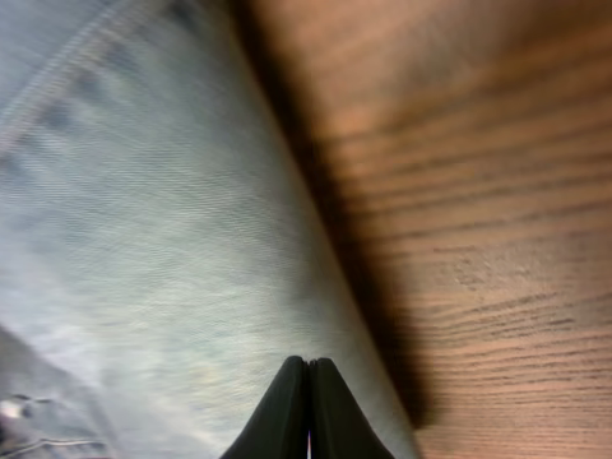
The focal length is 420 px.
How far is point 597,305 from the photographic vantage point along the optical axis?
0.407 ft

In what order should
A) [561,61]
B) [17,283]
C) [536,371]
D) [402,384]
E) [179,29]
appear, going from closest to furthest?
[561,61]
[179,29]
[536,371]
[402,384]
[17,283]

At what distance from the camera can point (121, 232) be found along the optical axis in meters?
0.163

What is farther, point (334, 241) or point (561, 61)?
point (334, 241)

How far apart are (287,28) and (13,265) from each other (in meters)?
0.170

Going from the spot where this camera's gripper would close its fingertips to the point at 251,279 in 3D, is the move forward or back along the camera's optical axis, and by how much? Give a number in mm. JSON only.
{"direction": "forward", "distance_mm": 58}

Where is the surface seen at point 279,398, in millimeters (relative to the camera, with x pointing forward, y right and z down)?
(71, -4, 29)

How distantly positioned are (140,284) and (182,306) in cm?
2.0

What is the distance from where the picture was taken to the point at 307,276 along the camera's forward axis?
5.79 inches

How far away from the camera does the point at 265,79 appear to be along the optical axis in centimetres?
12.9

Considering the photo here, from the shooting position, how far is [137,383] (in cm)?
20.7

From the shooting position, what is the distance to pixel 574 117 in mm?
104

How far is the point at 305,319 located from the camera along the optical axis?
0.153m

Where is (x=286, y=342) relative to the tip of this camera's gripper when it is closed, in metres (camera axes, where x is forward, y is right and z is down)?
(0.066, -0.008, 0.009)

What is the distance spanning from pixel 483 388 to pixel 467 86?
0.111m

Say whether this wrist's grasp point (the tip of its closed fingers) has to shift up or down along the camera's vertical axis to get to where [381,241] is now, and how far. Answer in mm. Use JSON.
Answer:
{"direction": "up", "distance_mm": 30}

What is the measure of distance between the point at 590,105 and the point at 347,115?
0.206 ft

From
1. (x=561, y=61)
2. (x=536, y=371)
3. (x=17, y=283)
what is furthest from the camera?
(x=17, y=283)

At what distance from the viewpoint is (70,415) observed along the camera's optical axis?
25.3cm

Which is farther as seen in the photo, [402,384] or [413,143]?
[402,384]

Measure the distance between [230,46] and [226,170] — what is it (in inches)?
1.48

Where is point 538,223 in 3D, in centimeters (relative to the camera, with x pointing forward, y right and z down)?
(11.9, 6.8, -0.2)

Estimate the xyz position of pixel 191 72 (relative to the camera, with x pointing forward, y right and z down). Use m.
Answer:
(0.125, -0.034, -0.048)

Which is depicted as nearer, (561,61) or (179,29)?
(561,61)

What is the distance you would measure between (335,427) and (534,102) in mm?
93

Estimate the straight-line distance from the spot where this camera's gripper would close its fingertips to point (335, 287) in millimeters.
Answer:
58

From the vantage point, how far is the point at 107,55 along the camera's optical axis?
0.422 ft
